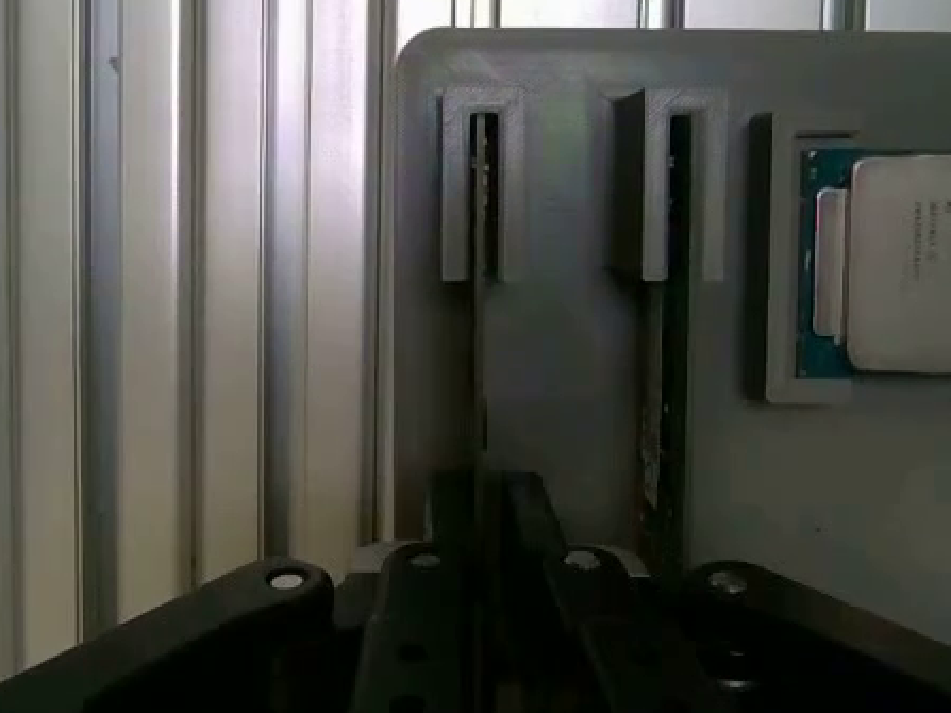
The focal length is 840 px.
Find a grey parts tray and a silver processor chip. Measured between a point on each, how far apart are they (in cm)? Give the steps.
Grey parts tray: at (624, 339), depth ~ 17.4 cm
Silver processor chip: at (941, 294), depth ~ 16.1 cm
Offset across the image ~ 6.0 cm
Depth offset = 17.4 - 16.1 = 1.3 cm
Distance = sqrt(offset across the image**2 + depth offset**2) = sqrt(6.0**2 + 1.3**2) = 6.1 cm
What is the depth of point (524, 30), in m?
0.173
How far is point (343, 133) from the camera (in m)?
0.182
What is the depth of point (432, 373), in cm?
17.4
